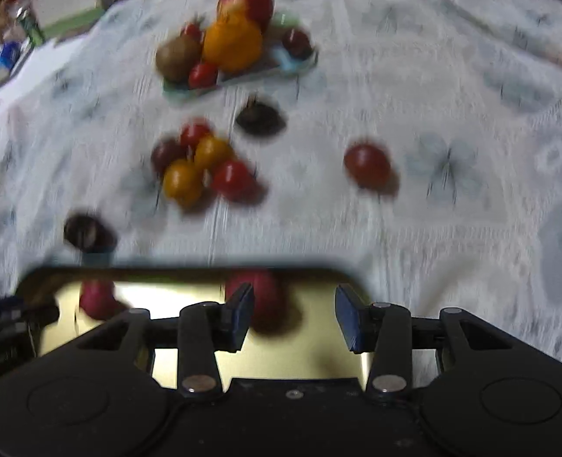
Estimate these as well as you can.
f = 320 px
Who is nearer to the camera, the red fruit near (266, 296) or the point at (267, 12)?
That's the red fruit near (266, 296).
does the point at (512, 208) sit closer to the lens than the point at (438, 79) does
Yes.
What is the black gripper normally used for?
Grasping and picking up objects
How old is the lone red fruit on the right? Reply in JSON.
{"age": null, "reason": "can't tell from the photo"}
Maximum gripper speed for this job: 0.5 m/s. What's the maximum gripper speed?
0.5 m/s
Measure the straight-line distance from the point at (116, 157) to the point at (290, 22).
Straight line: 288 mm.
Not the pixel distance, the real one: how far is the point at (438, 79) from the red fruit near (266, 296)?
298 mm or so.
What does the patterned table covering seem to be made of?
Fabric, or something cloth-like
